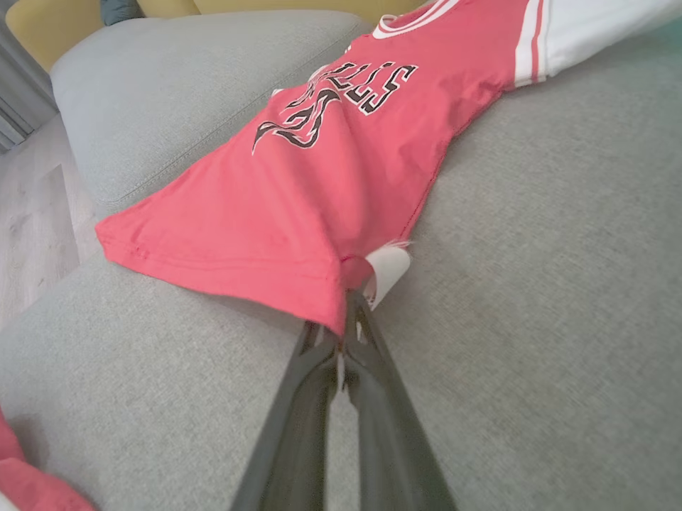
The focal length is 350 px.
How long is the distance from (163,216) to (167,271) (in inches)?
2.77

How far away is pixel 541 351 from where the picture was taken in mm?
136

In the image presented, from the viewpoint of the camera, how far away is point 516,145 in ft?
0.66

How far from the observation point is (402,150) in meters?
0.21

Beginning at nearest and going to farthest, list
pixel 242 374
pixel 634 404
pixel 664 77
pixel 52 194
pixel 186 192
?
1. pixel 634 404
2. pixel 242 374
3. pixel 664 77
4. pixel 186 192
5. pixel 52 194

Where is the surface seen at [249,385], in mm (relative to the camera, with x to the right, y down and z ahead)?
(-45, 64, 166)

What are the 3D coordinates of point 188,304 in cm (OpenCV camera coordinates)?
(-9.6, 3.1, 21.6)

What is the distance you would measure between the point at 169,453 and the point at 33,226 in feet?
5.83

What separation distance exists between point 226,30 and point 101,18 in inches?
74.77

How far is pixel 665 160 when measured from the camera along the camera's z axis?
0.17 meters

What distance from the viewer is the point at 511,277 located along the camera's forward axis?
15.7 centimetres

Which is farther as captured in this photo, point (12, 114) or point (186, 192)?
point (12, 114)

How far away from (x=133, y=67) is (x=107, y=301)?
0.80 m

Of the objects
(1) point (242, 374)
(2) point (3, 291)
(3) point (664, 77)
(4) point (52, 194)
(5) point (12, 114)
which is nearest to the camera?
(1) point (242, 374)

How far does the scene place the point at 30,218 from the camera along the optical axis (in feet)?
4.93

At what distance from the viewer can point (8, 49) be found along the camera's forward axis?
2.43 metres

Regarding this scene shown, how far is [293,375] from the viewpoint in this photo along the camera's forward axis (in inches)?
2.84

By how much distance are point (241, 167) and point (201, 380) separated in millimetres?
159

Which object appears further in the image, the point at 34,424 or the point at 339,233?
the point at 34,424

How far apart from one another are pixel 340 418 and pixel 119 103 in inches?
29.97

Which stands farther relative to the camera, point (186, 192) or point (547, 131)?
point (186, 192)

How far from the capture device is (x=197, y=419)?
16.5 centimetres

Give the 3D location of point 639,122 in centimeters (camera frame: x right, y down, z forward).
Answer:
(16.0, -7.2, 18.4)
